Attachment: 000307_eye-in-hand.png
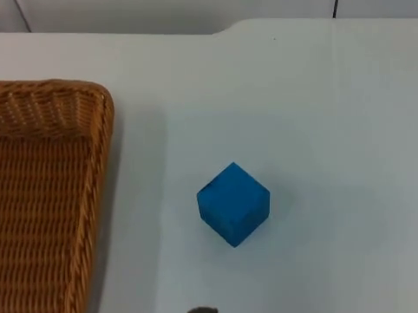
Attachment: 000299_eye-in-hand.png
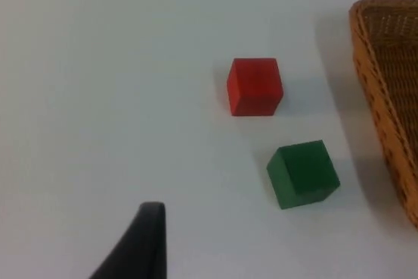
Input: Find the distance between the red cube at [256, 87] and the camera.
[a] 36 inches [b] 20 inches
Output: [b] 20 inches
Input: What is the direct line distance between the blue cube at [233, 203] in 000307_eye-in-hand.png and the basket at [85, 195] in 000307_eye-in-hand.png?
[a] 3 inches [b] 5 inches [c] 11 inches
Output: [b] 5 inches
